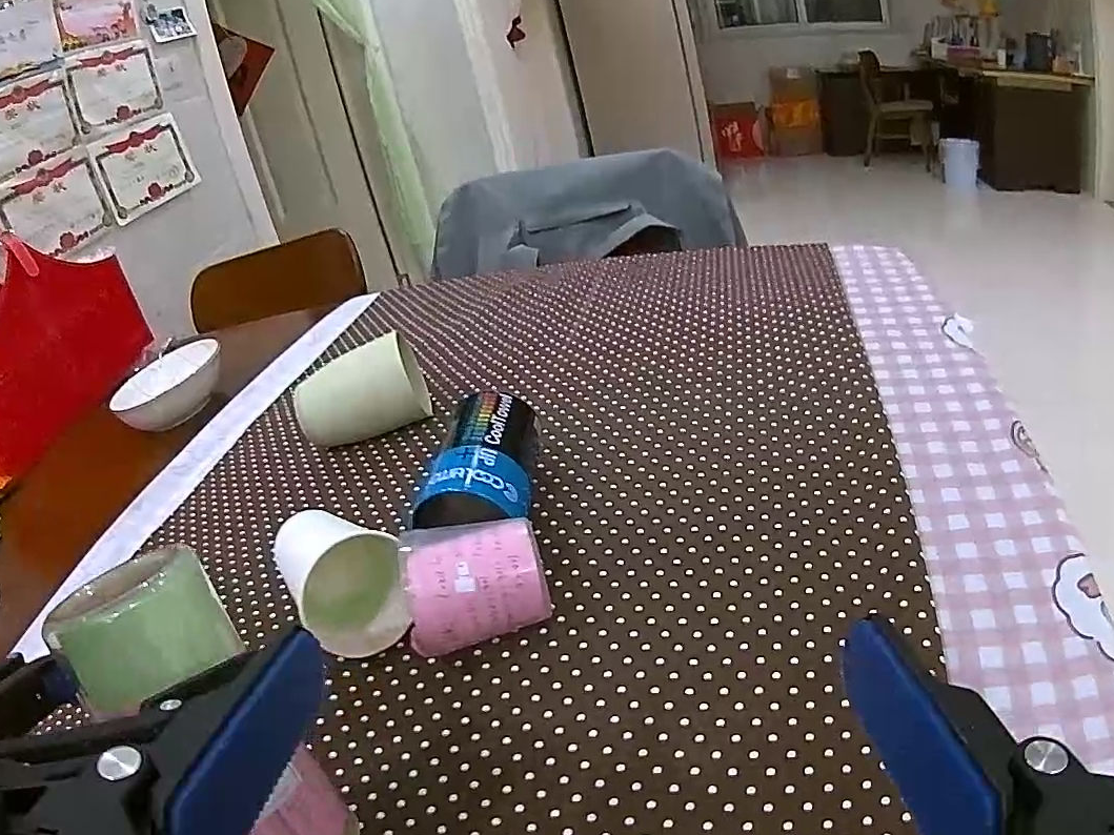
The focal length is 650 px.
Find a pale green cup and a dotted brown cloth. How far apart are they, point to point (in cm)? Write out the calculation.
Pale green cup: pixel (357, 396), depth ≈ 50.4 cm
Dotted brown cloth: pixel (684, 530), depth ≈ 37.4 cm
Gap across the image ≈ 25.7 cm
Depth gap = 50.4 − 37.4 = 13.0 cm
Straight-line distance = √(gap across the image² + depth gap²) = √(25.7² + 13.0²) = 28.8 cm
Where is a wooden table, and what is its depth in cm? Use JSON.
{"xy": [53, 518], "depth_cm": 56.3}
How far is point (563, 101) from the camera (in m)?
3.187
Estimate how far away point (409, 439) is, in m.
0.524
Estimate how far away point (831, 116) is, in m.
3.841
